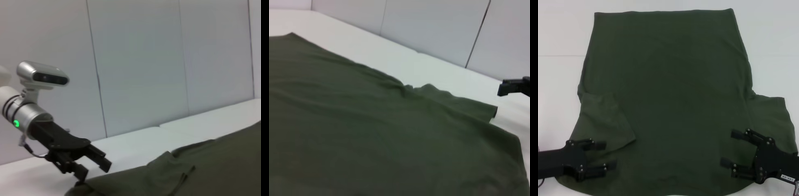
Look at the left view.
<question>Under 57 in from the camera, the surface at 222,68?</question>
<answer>Yes.</answer>
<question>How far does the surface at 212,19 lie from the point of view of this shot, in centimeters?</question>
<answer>107.8 cm.</answer>
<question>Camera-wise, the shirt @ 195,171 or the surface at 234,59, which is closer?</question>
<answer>The shirt @ 195,171.</answer>
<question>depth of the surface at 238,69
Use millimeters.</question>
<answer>1180 mm.</answer>
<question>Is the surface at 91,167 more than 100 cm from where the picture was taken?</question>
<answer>No.</answer>
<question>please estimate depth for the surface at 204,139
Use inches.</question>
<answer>29.0 in.</answer>
